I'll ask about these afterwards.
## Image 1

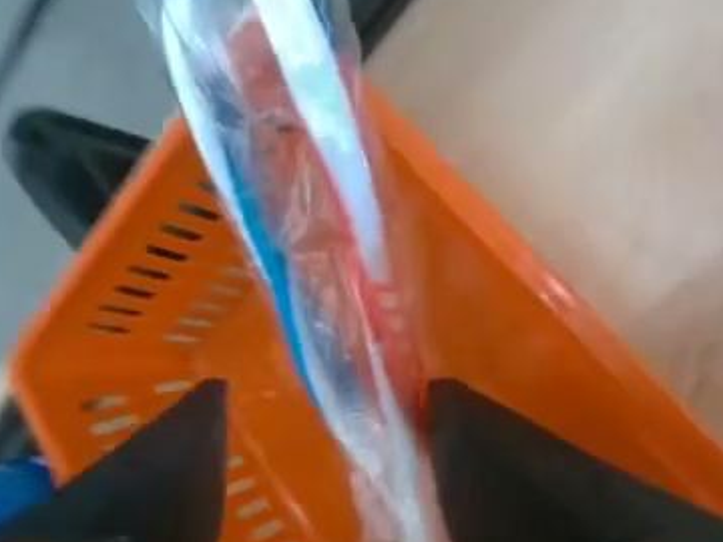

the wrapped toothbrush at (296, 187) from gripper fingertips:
1.5 inches
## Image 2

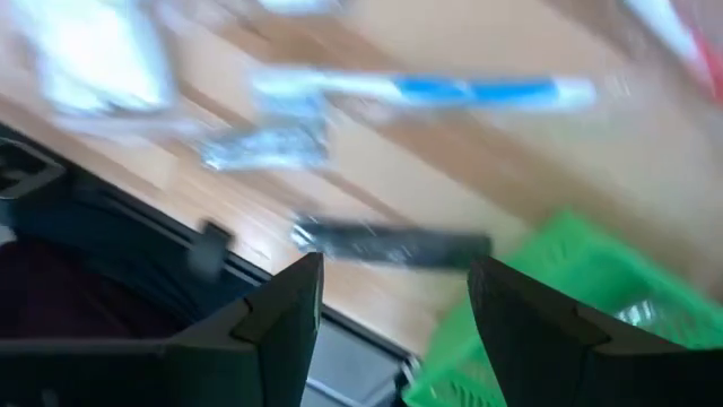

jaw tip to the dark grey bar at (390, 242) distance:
4.9 inches
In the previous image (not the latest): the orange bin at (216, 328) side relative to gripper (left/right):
Left
